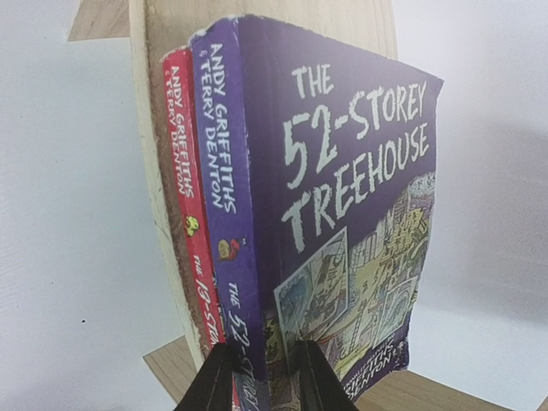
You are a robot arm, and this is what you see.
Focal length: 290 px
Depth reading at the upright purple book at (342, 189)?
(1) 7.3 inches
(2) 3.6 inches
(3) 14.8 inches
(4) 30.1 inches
2
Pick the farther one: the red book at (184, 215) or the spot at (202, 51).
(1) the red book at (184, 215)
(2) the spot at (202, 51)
1
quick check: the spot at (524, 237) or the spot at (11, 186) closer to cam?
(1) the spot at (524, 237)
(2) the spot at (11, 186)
2
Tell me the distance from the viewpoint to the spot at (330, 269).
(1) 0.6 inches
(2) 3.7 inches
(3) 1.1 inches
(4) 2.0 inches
2
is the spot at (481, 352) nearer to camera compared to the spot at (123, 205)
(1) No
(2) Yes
1
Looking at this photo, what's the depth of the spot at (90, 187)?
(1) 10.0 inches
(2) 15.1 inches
1
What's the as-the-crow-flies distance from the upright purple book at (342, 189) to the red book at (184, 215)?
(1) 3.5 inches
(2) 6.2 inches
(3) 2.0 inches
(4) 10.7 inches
3
